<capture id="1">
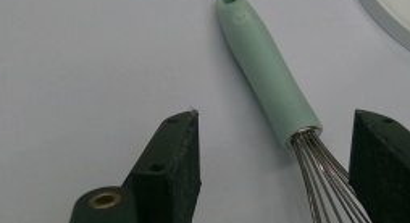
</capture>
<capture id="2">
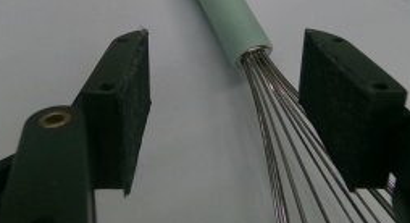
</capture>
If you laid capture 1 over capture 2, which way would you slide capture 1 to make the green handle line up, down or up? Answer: up
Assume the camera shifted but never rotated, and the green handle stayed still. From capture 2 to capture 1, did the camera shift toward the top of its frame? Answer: yes
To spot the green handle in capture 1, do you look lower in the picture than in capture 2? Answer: yes
